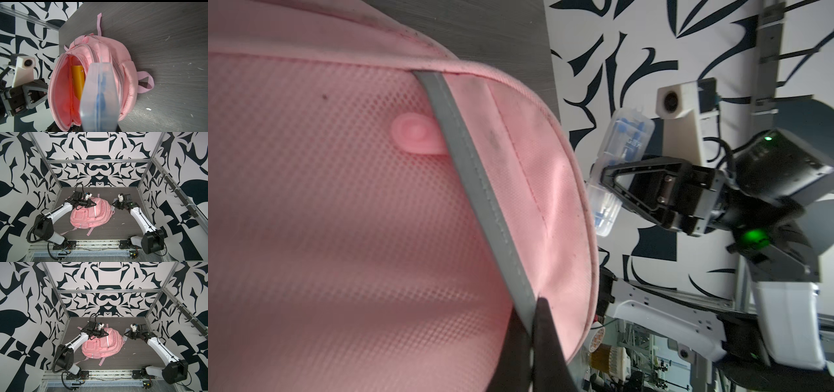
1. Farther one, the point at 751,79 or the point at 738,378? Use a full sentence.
Of the point at 751,79 and the point at 738,378, the one with the larger depth is the point at 751,79.
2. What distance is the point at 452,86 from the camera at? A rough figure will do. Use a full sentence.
The photo places the point at 452,86 at a depth of 73 millimetres.
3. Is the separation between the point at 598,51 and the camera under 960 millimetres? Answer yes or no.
Yes
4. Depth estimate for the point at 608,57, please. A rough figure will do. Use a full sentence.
Looking through the camera, the point at 608,57 is about 587 millimetres away.
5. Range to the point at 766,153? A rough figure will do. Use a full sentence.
The scene depth at the point at 766,153 is 213 millimetres.
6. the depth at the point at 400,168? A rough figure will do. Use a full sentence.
Measured from the camera, the point at 400,168 is 72 millimetres away.
